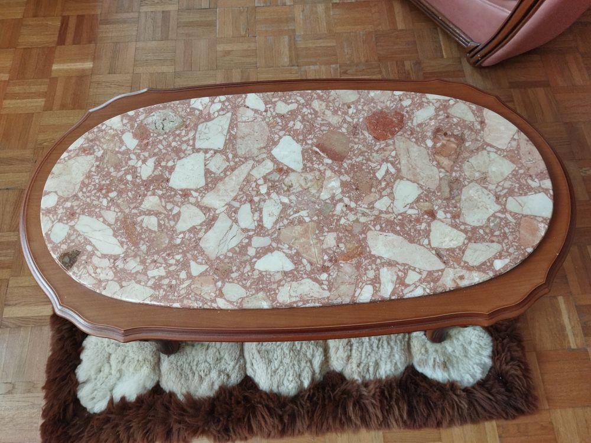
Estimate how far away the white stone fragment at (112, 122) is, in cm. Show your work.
Edges: (103, 123), (122, 123)
Physical size ≈ 4.5 cm
Size in the image = 122 − 103 = 19 px
Focal length ≈ 460 px
Depth = focal length × physical size / size in the image = 460 × 4.5 / 19 = 108.9 cm
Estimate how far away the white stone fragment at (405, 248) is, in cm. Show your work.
Edges: (367, 240), (443, 264)
Physical size ≈ 16.9 cm
Size in the image = √((443 − 367)² + (264 − 240)²) = 80 px
Depth = focal length × physical size / size in the image = 460 × 16.9 / 80 = 97.2 cm
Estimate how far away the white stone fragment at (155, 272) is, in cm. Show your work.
Edges: (147, 274), (165, 270)
Physical size ≈ 3.7 cm
Size in the image = √((165 − 147)² + (274 − 270)²) = 18 px
Depth = focal length × physical size / size in the image = 460 × 3.7 / 18 = 94.6 cm
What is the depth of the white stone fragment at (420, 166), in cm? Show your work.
Edges: (397, 136), (435, 189)
Physical size ≈ 14.5 cm
Size in the image = √((435 − 397)² + (189 − 136)²) = 65 px
Depth = focal length × physical size / size in the image = 460 × 14.5 / 65 = 102.6 cm
